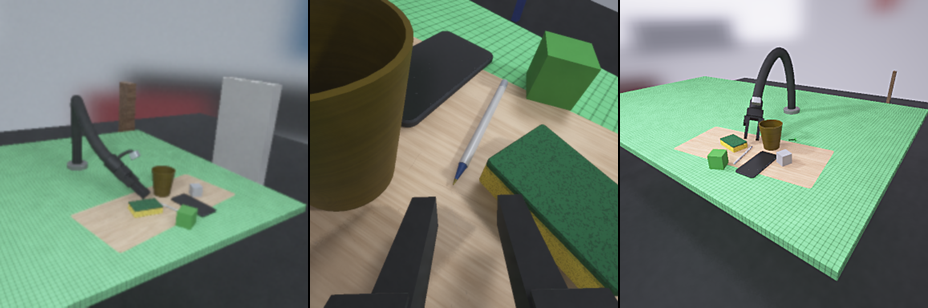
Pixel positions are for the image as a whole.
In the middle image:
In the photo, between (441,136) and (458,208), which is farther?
(441,136)

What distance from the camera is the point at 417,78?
0.217 meters

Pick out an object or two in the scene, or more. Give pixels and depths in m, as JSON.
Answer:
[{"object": "phone", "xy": [440, 73], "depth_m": 0.229}, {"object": "sponge", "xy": [574, 209], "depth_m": 0.138}, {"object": "cube", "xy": [561, 71], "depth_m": 0.212}, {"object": "pen", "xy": [480, 131], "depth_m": 0.191}, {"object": "cup", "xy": [338, 124], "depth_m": 0.073}]

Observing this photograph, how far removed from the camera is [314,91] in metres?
0.139

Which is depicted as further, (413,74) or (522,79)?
(522,79)

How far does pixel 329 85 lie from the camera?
0.461 feet

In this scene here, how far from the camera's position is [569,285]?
13.8cm

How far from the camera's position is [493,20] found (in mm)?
348

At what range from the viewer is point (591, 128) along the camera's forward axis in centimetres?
23.2

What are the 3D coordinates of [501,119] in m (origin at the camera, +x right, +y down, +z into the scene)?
(0.036, -0.033, 0.216)

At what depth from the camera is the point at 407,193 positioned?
0.155m

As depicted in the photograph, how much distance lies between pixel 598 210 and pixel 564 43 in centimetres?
16.7

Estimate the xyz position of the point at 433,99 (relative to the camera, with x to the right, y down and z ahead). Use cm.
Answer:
(-2.8, -4.9, 20.4)

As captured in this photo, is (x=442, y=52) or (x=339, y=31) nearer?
(x=339, y=31)

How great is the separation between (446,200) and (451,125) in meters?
0.072

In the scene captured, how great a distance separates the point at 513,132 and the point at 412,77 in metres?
0.109

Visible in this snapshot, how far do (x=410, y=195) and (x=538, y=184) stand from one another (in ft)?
0.280

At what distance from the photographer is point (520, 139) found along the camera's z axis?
6.51 inches
